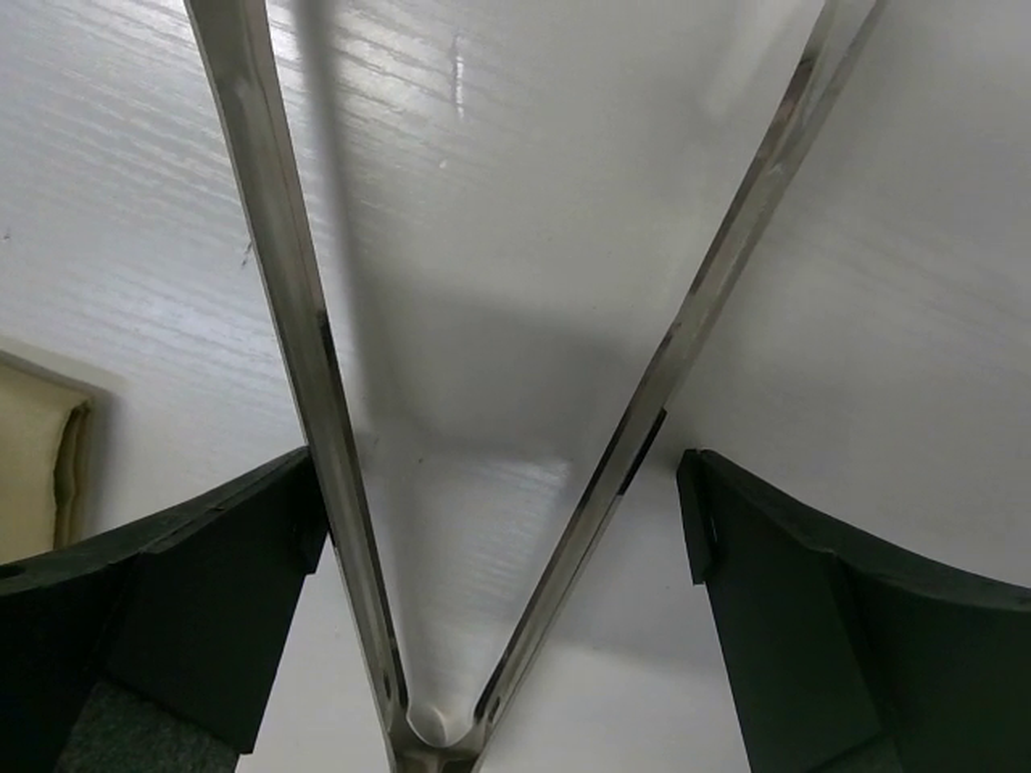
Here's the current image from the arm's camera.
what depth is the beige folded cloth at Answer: 14.5 cm
